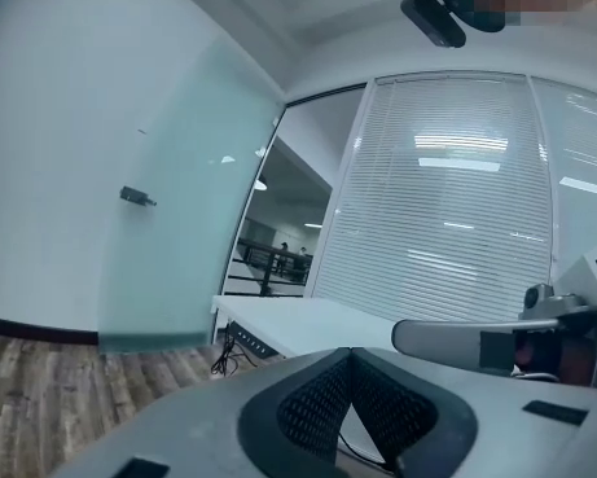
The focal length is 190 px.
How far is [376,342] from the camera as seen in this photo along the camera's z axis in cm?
43.8

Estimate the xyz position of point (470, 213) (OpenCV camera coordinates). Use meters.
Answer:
(0.732, -0.129, 0.646)

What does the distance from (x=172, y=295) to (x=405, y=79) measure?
2246 millimetres

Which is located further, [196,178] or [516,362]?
[196,178]

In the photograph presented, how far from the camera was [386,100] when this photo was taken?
108.9 cm

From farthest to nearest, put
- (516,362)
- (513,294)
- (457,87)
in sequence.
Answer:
(457,87), (513,294), (516,362)

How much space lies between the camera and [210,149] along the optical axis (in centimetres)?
139.2

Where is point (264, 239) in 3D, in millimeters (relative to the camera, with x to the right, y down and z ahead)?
(-526, -2, 3122)

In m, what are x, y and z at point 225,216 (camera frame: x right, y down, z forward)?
(-0.580, -0.177, 1.585)

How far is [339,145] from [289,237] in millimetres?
1693

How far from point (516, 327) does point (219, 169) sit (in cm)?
169.3

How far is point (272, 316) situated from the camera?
0.48 metres

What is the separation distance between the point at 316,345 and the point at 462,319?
648 millimetres

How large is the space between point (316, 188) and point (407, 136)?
90.66 inches

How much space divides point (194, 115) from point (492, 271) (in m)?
1.94

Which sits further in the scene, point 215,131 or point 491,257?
point 215,131

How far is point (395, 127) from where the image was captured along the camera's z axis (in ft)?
3.25

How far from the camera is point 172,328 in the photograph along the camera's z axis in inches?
53.69

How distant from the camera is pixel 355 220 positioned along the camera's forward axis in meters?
0.99

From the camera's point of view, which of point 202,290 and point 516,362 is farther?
point 202,290

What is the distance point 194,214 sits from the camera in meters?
1.40

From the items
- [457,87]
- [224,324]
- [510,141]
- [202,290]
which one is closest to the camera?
[510,141]

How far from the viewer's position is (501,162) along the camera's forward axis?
23.05 inches
